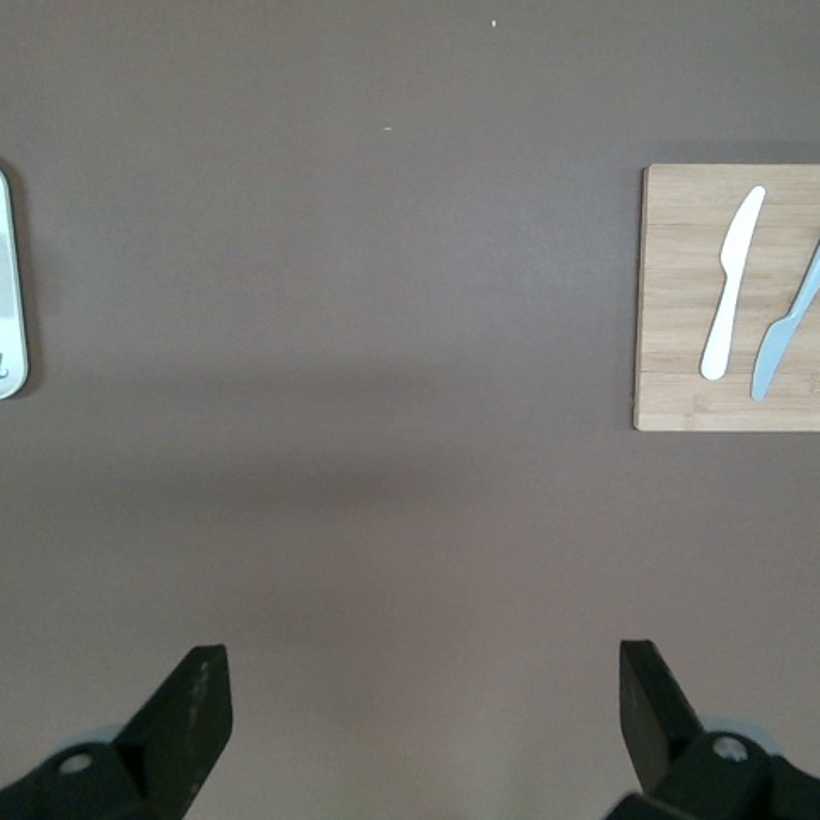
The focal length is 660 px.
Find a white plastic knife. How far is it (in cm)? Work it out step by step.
Location: (740, 234)
Opposite edges: (709, 377), (750, 190)
Span in the image = sqrt((750 - 709)^2 + (377 - 190)^2) = 191 px
Actual span ≈ 16.7 cm
Depth = focal length * actual span / span in the image = 660 * 16.7 / 191 = 57.7 cm
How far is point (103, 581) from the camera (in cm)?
64.4
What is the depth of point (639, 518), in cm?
63.9
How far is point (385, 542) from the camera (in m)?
0.64
